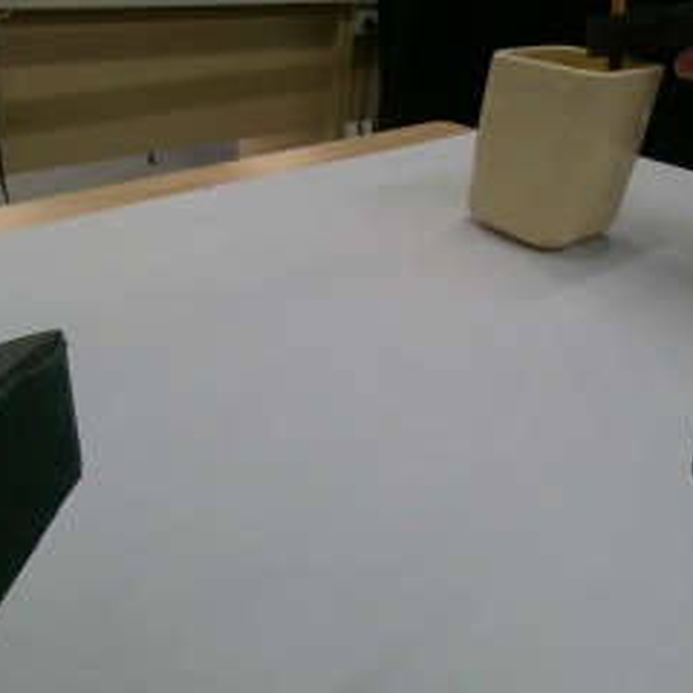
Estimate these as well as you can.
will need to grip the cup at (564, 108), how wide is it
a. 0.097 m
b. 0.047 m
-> a
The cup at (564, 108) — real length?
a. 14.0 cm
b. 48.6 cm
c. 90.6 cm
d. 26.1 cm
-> a
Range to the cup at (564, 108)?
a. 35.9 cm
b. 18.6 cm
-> a
